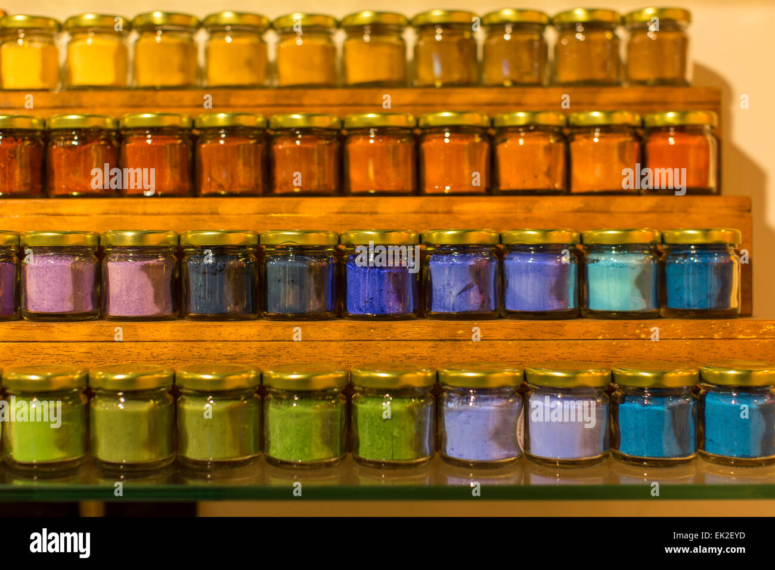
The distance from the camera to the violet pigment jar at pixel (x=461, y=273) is 622 mm.
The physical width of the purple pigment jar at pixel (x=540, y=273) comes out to 45 mm.
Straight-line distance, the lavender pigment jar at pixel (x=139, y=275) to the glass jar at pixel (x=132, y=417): 94 mm.
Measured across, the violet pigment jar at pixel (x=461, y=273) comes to 45 mm.
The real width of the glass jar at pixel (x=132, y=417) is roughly 47 mm.
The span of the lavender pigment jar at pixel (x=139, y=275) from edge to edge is 45 mm.
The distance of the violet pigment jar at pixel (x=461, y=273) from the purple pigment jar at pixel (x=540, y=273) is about 47 mm.
